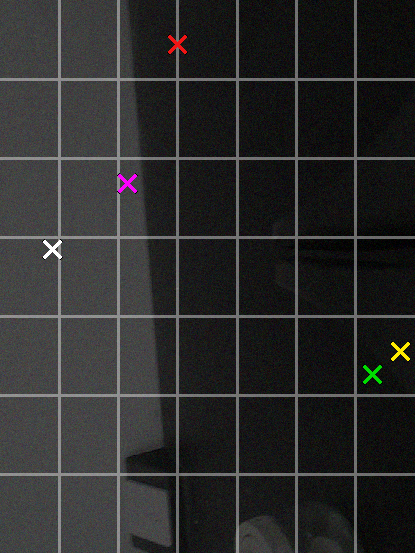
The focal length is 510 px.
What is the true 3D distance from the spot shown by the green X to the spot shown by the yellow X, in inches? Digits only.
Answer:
13.4
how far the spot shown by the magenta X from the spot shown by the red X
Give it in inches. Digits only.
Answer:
10.0
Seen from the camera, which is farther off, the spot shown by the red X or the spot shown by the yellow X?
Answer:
spot shown by the red X
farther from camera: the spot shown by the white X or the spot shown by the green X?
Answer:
spot shown by the white X
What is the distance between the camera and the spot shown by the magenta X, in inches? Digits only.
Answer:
33.3
